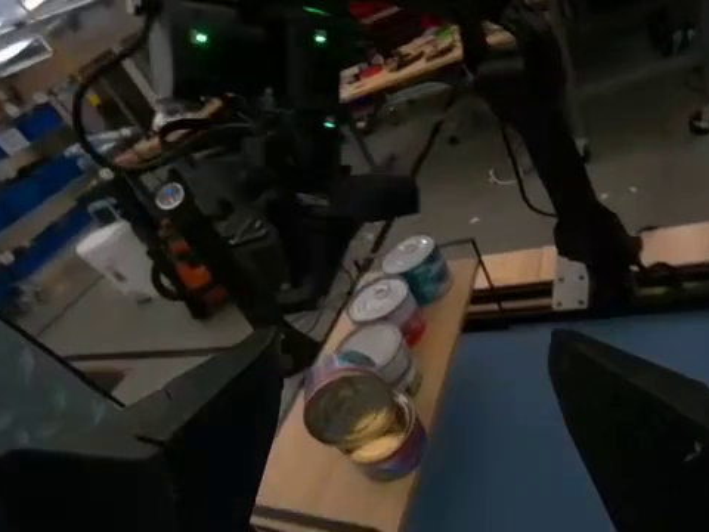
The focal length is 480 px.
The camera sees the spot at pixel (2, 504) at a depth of 38 millimetres.
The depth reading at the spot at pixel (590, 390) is 88 millimetres.
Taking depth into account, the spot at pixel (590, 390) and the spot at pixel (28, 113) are 6439 millimetres apart.
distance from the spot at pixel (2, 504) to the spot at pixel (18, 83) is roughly 6552 millimetres
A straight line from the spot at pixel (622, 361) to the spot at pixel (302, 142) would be 288 millimetres long.
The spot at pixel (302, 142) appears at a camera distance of 339 millimetres.
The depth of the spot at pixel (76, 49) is 5255 millimetres.
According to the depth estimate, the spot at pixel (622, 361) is 85 millimetres from the camera.
